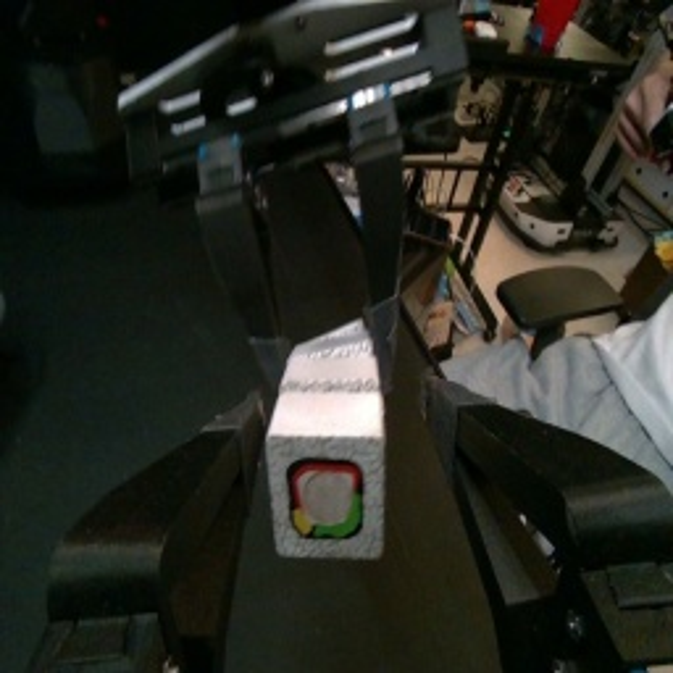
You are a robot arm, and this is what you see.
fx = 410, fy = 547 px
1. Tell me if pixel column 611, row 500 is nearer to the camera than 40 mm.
Nope
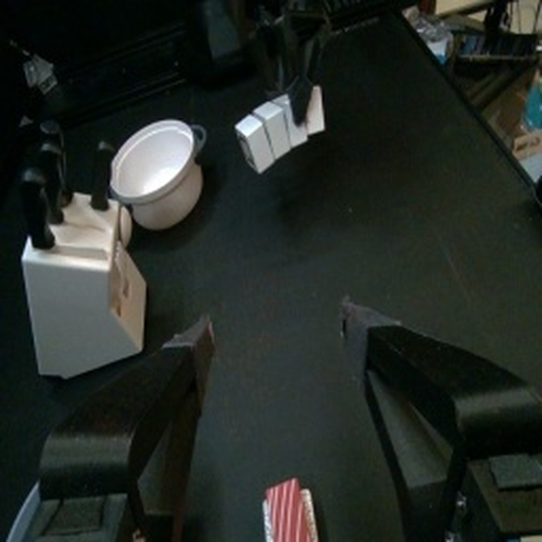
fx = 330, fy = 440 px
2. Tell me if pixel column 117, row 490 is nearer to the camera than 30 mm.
Nope
